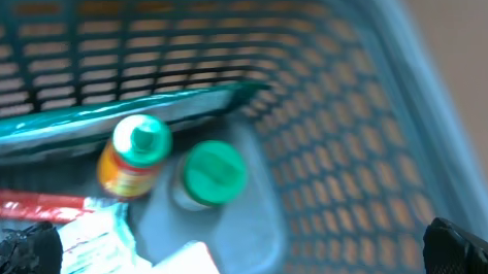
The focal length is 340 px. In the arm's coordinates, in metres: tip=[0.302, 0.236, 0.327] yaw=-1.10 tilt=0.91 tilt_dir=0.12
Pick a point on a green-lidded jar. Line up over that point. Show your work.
Green-lidded jar: pixel (212, 171)
Spot straight below the gripper: (131, 249)
Offset right in the image ≈ 0.061 m
Offset up in the image ≈ 0.076 m
Image right, in the arm's axes = (cos(yaw), sin(yaw)) = (cos(-1.10), sin(-1.10)) = (0.454, -0.891)
Image up, in the arm's axes = (-sin(yaw), cos(yaw)) = (0.891, 0.454)
Move = offset right × image right + offset up × image up = 0.061 × (0.454, -0.891) + 0.076 × (0.891, 0.454) = (0.095, -0.020) m
Target = tip + move = (0.302, 0.236) + (0.095, -0.020) = (0.397, 0.216) m
Length of the move = √(0.095² + (-0.020)²) = 0.097 m
Lined up to begin with (within 0.02 m)? 0.097 ≥ 0.02, so no
